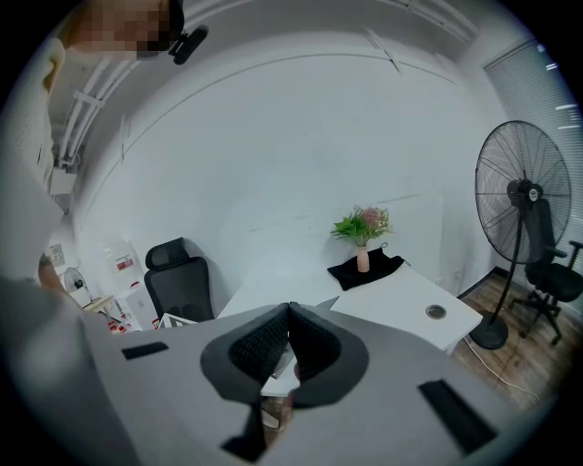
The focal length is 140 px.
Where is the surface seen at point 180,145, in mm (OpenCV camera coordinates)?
(-722, -592, 662)

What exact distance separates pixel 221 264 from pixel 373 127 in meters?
1.190

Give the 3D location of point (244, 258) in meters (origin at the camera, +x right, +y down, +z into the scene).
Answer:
(-0.264, 0.131, 0.758)

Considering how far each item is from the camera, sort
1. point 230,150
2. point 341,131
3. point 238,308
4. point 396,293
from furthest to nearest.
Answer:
point 230,150 → point 341,131 → point 238,308 → point 396,293

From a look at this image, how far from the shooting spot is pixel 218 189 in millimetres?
702

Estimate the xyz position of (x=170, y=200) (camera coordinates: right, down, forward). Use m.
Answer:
(-0.802, -0.231, 0.734)

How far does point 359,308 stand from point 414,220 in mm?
649

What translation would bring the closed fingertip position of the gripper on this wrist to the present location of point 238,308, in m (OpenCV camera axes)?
(-0.226, 0.275, 0.440)

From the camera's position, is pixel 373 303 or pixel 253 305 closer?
pixel 373 303

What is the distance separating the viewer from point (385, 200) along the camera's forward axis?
64.8 cm

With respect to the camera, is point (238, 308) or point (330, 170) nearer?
point (238, 308)

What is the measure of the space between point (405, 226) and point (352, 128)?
2.042 ft

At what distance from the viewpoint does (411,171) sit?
60.2 cm

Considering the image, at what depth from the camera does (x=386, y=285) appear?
1.508 feet

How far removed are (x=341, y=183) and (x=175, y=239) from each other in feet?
3.464

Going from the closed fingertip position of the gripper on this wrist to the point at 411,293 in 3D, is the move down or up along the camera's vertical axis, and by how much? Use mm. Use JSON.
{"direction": "down", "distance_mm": 151}

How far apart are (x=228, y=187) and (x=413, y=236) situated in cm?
110.9

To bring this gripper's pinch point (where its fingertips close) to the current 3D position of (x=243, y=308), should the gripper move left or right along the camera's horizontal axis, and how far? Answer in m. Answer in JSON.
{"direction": "left", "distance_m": 0.198}

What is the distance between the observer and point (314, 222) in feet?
2.292

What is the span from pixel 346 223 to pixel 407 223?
0.445 m

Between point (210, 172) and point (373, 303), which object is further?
point (210, 172)

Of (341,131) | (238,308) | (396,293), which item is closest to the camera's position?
(396,293)

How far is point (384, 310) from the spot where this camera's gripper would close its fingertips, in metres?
0.428

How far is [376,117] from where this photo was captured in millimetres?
564

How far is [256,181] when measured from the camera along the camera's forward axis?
683 millimetres

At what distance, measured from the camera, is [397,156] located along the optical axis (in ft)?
1.955

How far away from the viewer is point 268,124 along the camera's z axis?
0.622 metres
